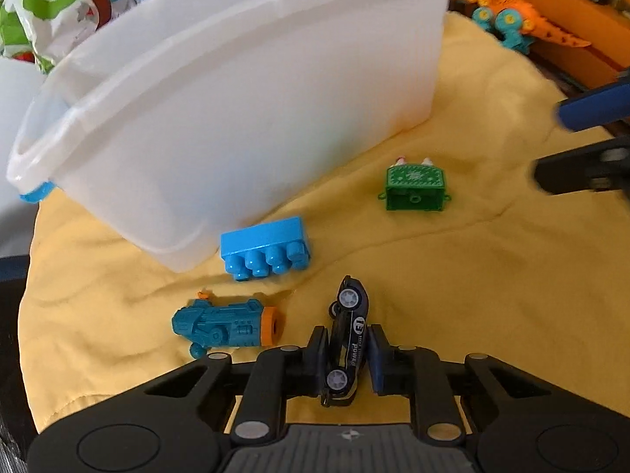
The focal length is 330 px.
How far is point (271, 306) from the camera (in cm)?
16.0
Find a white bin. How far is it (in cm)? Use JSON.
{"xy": [263, 70], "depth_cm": 12.0}
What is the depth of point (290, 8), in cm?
9.8
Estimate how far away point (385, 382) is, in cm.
10.3
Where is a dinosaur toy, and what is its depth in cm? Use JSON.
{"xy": [501, 9], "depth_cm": 25.4}
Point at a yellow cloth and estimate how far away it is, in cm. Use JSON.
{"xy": [559, 288], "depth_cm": 15.6}
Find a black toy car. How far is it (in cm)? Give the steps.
Location: (348, 311)
Opposite edges: (341, 405), (351, 277)
Size in the image = √((351 − 341)² + (405 − 277)²) = 128 px
Physical size ≈ 5.8 cm
Distance from the camera = focal length × physical size ÷ size in the image = 330 × 5.8 ÷ 128 = 15.0 cm
